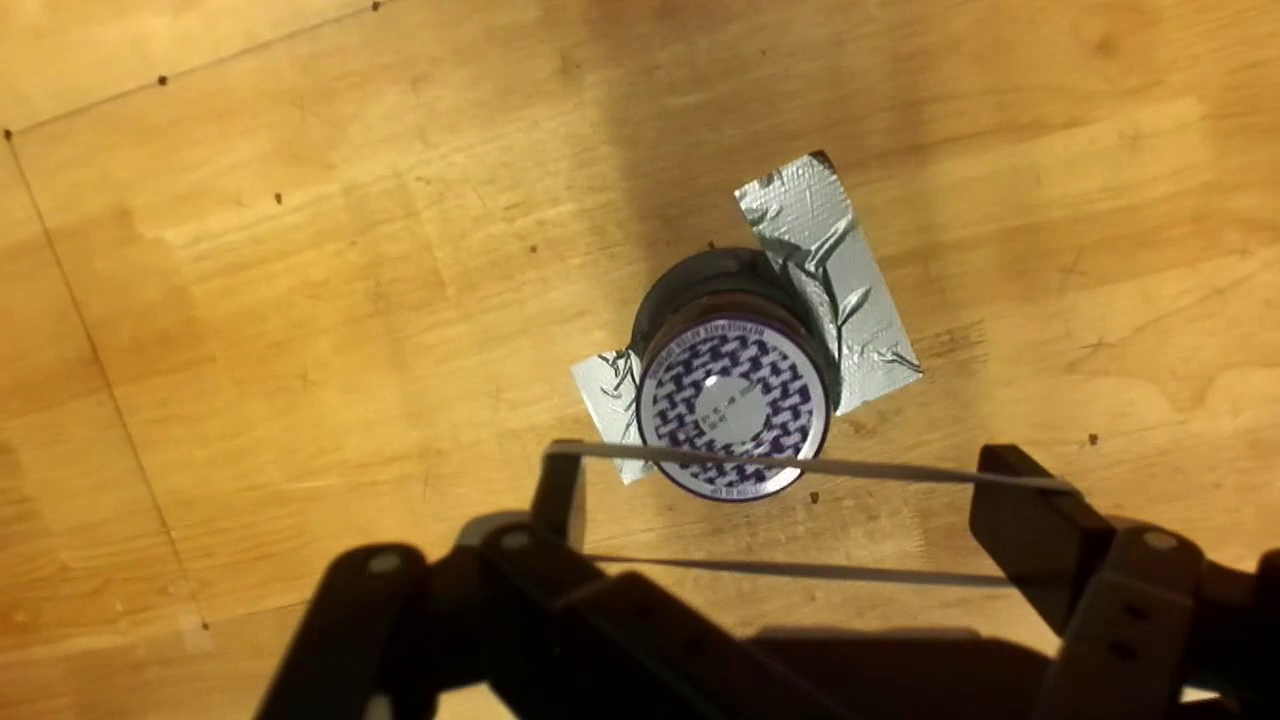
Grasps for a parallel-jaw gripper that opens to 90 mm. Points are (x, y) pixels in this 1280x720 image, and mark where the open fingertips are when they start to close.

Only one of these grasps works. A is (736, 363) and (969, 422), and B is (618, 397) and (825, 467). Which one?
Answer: B

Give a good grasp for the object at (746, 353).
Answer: [[614, 367], [848, 425]]

